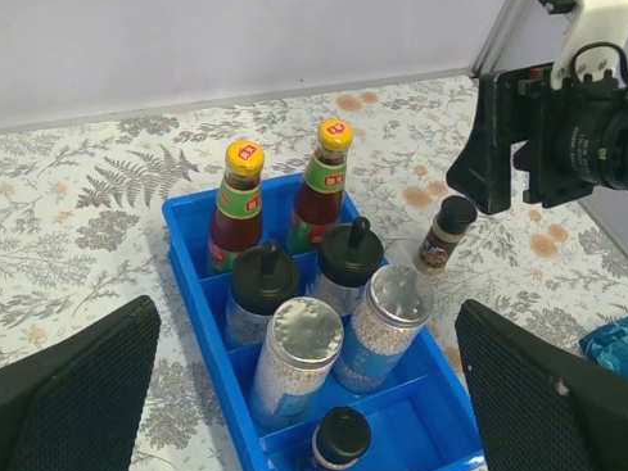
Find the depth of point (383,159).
79.3 centimeters

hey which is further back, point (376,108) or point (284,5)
point (376,108)

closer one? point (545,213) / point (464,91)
point (545,213)

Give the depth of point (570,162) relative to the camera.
36.3 centimeters

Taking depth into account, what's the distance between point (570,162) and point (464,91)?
61.4 centimeters

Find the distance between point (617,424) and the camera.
7.2 centimeters

